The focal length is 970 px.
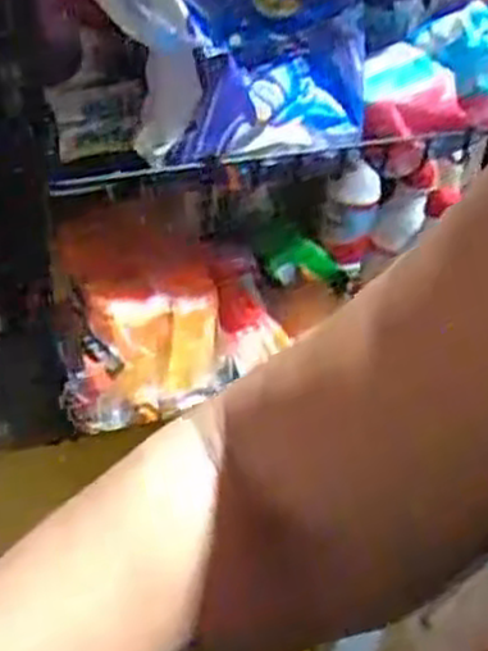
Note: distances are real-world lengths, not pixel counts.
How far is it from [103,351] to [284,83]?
19.8 centimetres

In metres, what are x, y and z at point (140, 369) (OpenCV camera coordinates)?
(-0.067, 0.028, 0.625)

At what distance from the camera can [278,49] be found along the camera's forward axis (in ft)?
1.871

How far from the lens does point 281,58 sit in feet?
1.877

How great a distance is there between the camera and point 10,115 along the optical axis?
2.062 feet

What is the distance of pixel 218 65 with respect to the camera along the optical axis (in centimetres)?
53.3

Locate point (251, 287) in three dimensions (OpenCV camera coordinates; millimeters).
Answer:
(5, -31, 792)

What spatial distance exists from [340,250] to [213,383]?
204 mm

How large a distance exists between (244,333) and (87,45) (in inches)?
8.74

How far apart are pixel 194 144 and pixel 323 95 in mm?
93

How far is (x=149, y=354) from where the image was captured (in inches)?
24.64

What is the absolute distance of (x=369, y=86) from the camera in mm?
591

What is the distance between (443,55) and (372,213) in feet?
0.648

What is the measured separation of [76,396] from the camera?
60.1 cm

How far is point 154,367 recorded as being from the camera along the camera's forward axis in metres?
0.631

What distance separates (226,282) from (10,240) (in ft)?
0.589

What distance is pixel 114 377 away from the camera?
0.611 m

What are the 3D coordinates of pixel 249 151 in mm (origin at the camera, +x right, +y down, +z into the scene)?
(2, -100, 560)
